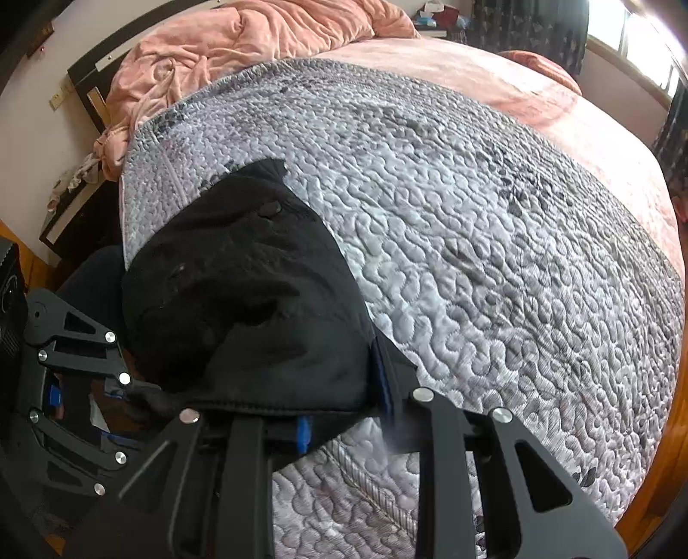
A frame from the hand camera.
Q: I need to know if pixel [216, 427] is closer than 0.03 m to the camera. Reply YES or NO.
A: NO
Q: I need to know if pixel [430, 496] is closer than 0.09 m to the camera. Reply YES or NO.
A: YES
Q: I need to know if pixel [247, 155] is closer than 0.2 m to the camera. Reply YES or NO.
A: NO
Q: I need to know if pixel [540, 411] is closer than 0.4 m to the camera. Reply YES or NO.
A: YES
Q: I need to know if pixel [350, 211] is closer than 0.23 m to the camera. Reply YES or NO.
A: NO
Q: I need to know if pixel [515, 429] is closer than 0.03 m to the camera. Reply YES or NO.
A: NO
